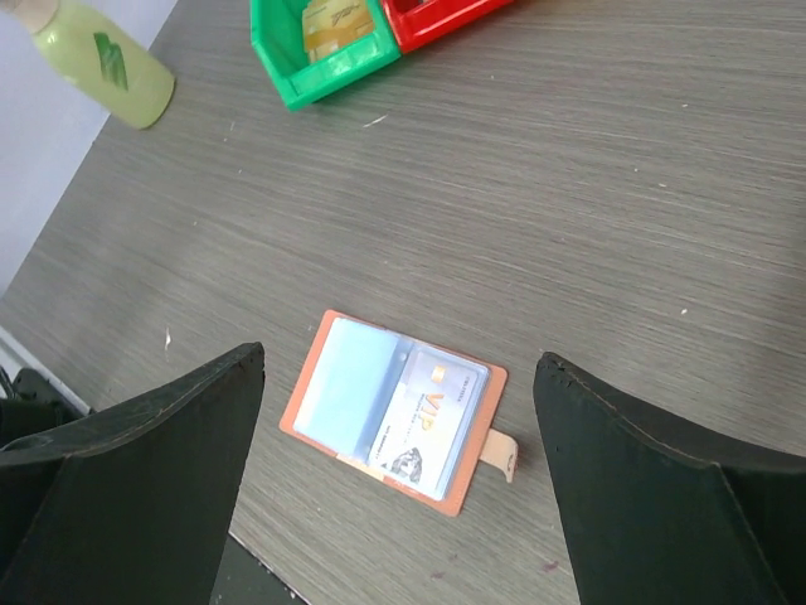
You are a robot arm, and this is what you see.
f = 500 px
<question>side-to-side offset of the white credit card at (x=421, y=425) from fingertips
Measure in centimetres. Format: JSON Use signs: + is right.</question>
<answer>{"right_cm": 1.4}</answer>
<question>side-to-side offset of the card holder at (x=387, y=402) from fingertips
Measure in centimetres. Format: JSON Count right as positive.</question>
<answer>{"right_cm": -1.1}</answer>
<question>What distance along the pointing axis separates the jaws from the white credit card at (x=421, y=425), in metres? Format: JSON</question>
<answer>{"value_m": 0.074}</answer>
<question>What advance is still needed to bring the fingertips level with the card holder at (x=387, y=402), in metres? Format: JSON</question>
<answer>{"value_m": 0.093}</answer>
